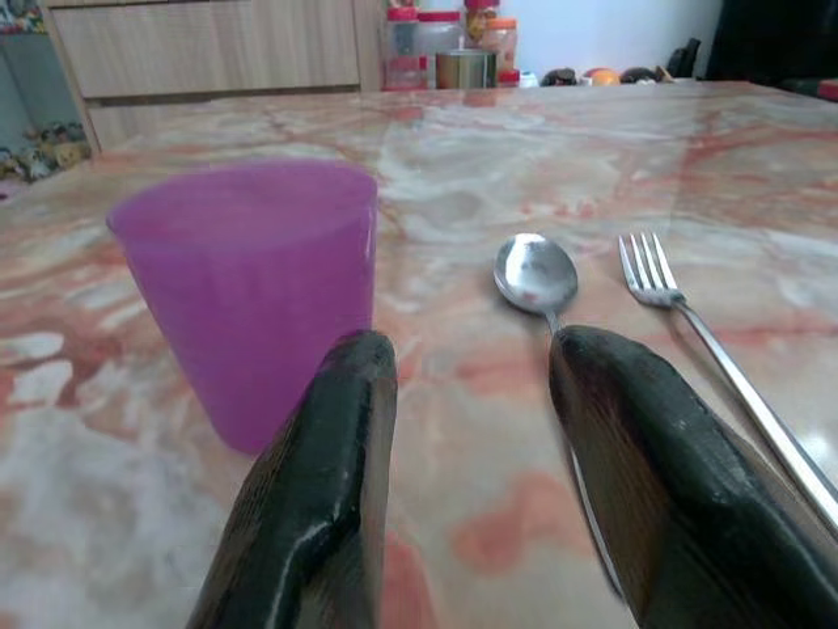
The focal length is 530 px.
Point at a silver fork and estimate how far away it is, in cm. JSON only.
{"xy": [656, 288], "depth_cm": 25.9}
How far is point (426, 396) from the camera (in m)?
0.20
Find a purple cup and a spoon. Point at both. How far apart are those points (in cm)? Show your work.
Purple cup: pixel (252, 256), depth ≈ 12.7 cm
Spoon: pixel (537, 278), depth ≈ 25.2 cm
Offset in the image plane ≈ 9.8 cm
Depth offset = 25.2 − 12.7 = 12.5 cm
Distance = √(offset in the image plane² + depth offset²) = √(9.8² + 12.5²) = 15.9 cm
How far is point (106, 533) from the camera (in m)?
0.15
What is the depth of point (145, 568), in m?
0.14
